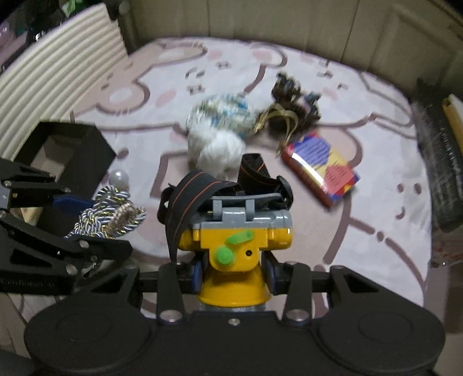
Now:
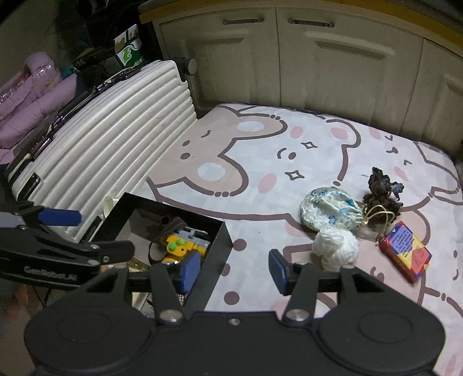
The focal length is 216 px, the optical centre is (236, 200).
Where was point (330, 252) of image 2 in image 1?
[197, 151]
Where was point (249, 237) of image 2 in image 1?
[132, 146]
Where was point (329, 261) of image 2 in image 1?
[199, 162]
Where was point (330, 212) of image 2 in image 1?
[213, 114]
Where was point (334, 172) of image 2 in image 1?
[242, 85]
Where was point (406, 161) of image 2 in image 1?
[341, 85]
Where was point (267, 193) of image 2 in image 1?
[162, 107]
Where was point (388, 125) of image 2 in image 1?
[327, 52]
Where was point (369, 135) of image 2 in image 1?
[298, 59]
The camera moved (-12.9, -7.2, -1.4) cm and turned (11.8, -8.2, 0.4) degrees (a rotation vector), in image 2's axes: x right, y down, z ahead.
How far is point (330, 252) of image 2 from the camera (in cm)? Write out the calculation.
Same point in image 1: (197, 151)
Lens distortion: too large to triangulate
Depth: about 25.3 cm
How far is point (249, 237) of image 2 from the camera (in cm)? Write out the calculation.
Same point in image 1: (132, 146)
Lens distortion: too large to triangulate
Depth: about 32.6 cm
